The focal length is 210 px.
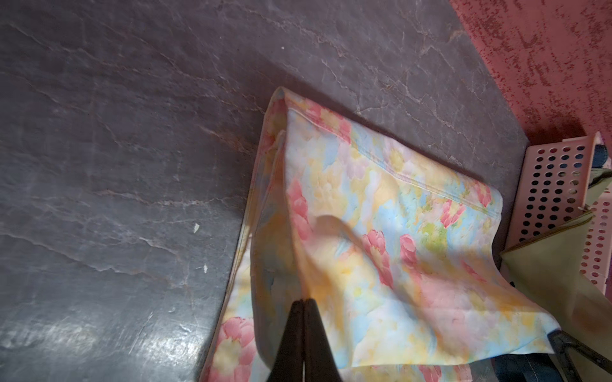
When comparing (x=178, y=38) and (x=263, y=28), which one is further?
(x=263, y=28)

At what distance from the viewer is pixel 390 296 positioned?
16.8cm

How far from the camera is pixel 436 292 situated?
211mm

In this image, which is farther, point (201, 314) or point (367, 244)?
point (367, 244)

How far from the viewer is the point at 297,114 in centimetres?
15.8

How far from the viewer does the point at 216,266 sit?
0.16 meters

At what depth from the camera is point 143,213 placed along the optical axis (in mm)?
139

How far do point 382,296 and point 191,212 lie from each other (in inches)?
5.95

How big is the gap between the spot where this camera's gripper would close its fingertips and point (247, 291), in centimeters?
8.9

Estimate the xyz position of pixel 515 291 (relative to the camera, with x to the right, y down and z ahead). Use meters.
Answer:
(0.265, 0.119, 0.269)

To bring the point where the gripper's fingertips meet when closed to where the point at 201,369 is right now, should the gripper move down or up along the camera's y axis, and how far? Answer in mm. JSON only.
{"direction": "down", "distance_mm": 74}

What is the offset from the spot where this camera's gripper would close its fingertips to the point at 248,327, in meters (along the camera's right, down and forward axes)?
(-0.042, 0.050, 0.073)

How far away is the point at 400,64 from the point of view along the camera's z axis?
0.25 metres

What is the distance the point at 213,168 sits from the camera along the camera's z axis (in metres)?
0.16

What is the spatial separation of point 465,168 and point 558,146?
0.725 feet

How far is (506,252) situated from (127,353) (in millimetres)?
472

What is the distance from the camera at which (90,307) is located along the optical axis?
0.13 metres

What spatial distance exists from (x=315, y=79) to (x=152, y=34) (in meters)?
0.12

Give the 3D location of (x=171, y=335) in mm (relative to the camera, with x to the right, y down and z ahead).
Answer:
(-91, 95, 149)

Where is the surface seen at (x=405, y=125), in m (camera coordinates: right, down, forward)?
(0.120, -0.070, 0.254)

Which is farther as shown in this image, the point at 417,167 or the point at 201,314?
the point at 417,167

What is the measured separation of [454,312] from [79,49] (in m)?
0.34

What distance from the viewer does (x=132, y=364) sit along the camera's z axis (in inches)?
5.47

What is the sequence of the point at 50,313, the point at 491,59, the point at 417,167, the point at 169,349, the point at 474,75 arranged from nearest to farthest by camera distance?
the point at 50,313 → the point at 169,349 → the point at 417,167 → the point at 474,75 → the point at 491,59

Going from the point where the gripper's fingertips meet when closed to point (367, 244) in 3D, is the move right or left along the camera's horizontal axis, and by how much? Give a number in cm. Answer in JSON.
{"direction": "right", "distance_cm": 5.8}

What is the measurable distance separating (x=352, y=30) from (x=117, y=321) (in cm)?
28.8

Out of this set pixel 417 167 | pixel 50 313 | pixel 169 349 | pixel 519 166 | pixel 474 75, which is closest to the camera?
pixel 50 313
